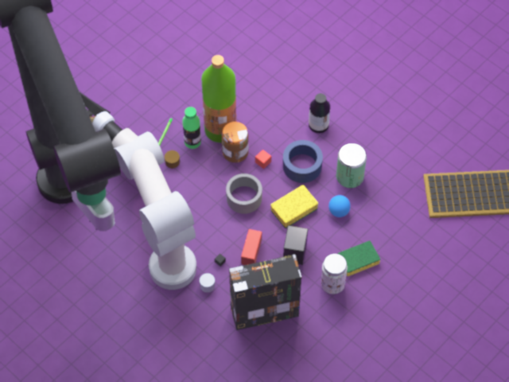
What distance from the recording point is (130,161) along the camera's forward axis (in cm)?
328.4

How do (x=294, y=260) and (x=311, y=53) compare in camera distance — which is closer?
(x=294, y=260)

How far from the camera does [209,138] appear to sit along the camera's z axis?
3487 mm

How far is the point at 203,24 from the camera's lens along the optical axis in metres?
3.694

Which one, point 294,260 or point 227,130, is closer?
point 294,260

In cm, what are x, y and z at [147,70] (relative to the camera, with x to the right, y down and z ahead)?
(-30.0, -33.8, 360.9)

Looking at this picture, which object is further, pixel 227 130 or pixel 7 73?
pixel 7 73

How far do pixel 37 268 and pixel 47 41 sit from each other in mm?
772

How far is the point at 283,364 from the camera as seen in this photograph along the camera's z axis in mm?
3146

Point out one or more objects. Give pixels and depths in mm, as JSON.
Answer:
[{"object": "jar", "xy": [333, 274], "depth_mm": 3155}, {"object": "block", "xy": [296, 243], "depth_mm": 3238}]

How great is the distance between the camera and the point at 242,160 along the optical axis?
3.442 meters

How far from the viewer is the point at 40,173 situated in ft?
11.129

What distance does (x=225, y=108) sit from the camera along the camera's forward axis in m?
3.352

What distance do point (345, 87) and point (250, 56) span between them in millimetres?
284

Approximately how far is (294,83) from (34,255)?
2.845 ft

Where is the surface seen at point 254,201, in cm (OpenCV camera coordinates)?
(-0.1, 2.8, 333.1)

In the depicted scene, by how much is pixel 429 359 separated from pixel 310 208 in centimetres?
49.9

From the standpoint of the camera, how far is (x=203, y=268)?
328.4cm
